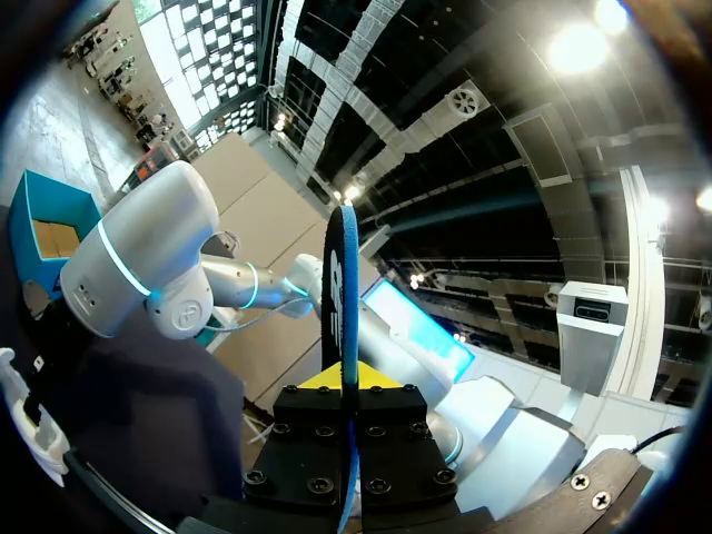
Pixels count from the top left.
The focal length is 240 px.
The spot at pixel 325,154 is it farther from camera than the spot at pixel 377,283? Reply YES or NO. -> YES
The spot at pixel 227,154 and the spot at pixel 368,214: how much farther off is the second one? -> about 5.65 meters
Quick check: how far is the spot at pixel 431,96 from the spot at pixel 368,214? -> about 4.63 meters
